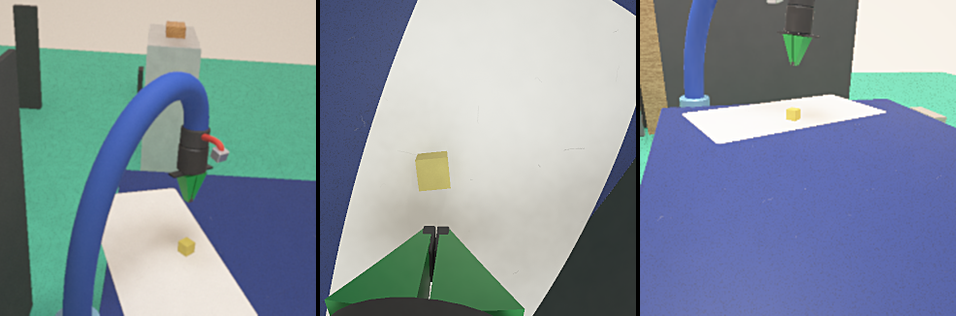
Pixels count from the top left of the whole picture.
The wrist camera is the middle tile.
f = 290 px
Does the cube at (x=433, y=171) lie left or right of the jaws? left
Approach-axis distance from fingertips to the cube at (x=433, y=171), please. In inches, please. 4.5 inches
